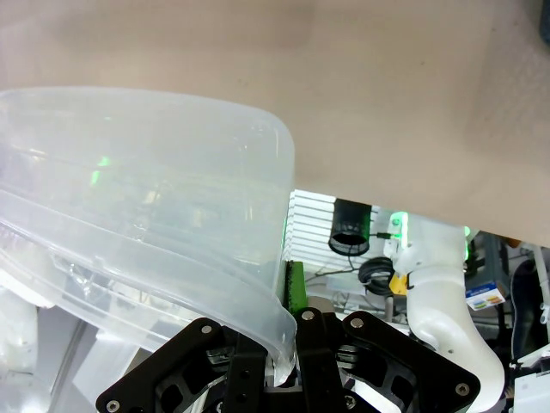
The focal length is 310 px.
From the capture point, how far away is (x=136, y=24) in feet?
0.90

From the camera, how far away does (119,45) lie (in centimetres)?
29.7

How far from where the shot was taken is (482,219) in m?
0.38

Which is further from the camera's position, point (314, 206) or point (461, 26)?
point (314, 206)

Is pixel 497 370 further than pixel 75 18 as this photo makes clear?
Yes

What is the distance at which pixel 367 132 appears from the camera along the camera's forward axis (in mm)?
328

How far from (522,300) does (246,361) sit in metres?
2.24

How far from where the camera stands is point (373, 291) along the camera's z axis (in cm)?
84.8

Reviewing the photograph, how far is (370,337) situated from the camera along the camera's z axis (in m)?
0.10

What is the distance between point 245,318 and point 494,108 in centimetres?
32.1

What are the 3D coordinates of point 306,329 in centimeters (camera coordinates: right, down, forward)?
(1.1, 3.9, 10.0)

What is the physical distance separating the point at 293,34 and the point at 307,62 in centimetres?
3.2

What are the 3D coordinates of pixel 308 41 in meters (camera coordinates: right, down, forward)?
(0.031, -0.161, 0.263)

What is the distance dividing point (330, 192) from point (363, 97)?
6.02 inches

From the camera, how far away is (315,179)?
40.6 cm

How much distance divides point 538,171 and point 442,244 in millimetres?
239

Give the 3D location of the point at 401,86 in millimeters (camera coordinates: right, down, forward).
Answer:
(125, -125, 274)

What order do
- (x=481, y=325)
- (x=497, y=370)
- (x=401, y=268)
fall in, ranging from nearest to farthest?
(x=497, y=370)
(x=401, y=268)
(x=481, y=325)

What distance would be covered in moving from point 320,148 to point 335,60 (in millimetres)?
115

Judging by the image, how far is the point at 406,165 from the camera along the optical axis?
0.35 meters

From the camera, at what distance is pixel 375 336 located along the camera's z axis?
9.5 centimetres

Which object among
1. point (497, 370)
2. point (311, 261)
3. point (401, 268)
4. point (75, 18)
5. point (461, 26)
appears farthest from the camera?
point (311, 261)
